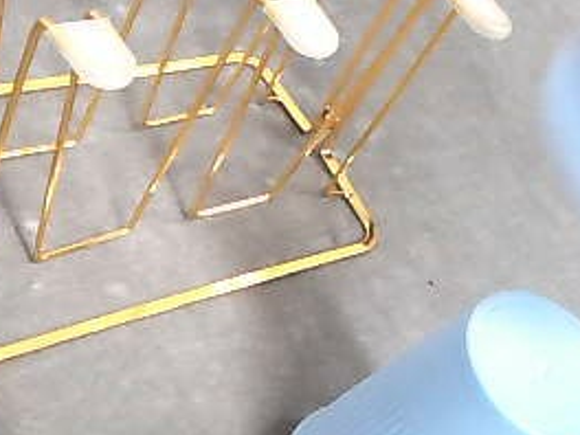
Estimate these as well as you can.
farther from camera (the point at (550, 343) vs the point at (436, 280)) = the point at (436, 280)
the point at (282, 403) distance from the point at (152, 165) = 130 mm
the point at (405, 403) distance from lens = 313 mm
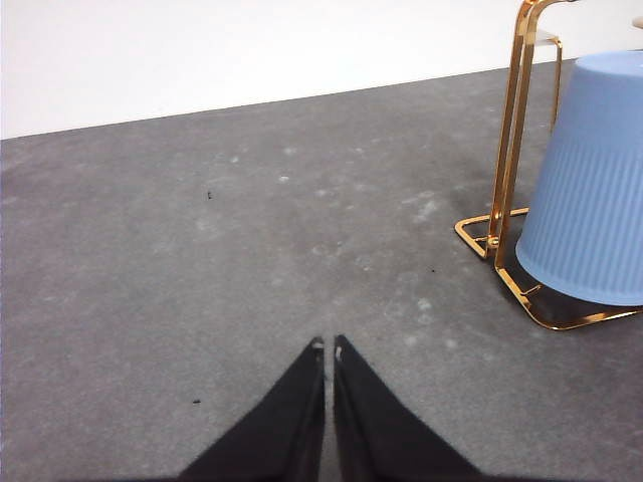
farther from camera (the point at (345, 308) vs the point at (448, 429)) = the point at (345, 308)
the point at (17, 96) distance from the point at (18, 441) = 540 mm
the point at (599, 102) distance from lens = 202 mm
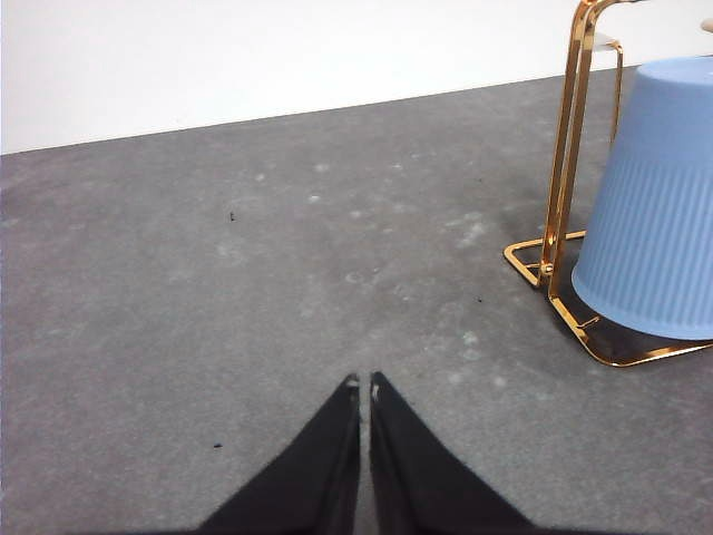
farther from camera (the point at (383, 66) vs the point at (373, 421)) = the point at (383, 66)
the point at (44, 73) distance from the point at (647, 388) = 686 mm
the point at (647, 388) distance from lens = 261 mm
